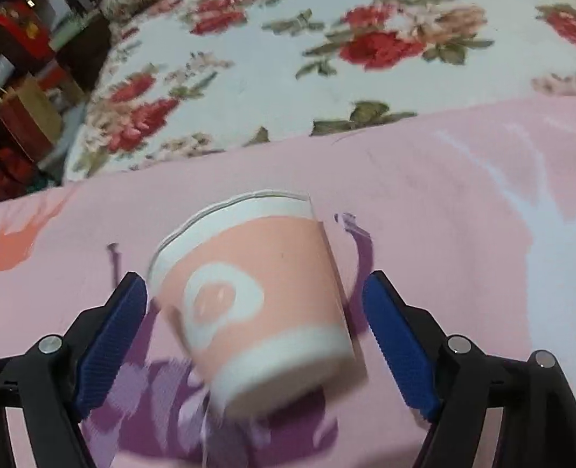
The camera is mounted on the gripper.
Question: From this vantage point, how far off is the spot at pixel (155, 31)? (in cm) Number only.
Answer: 63

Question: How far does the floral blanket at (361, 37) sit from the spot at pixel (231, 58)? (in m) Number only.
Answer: 0.19

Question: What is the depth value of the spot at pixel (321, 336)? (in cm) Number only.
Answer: 11

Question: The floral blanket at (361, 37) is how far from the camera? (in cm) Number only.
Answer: 36

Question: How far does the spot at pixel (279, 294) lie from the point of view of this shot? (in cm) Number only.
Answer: 11

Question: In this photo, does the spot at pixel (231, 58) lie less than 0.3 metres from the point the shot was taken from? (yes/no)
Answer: no

